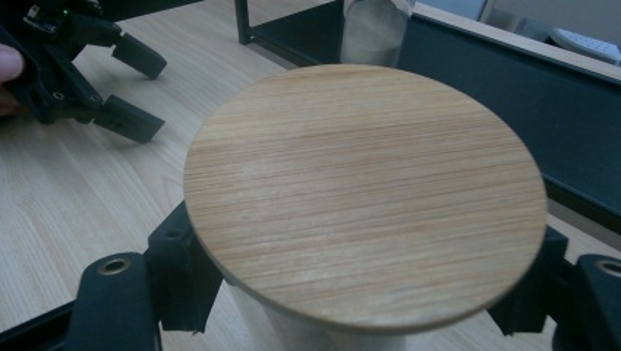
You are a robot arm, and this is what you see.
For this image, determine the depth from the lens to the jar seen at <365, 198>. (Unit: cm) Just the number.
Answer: 7.0
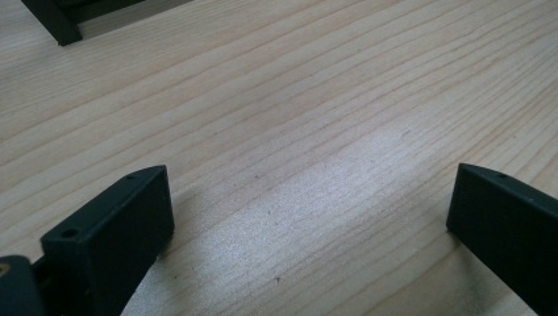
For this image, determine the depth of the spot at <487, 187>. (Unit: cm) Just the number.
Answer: 6.0
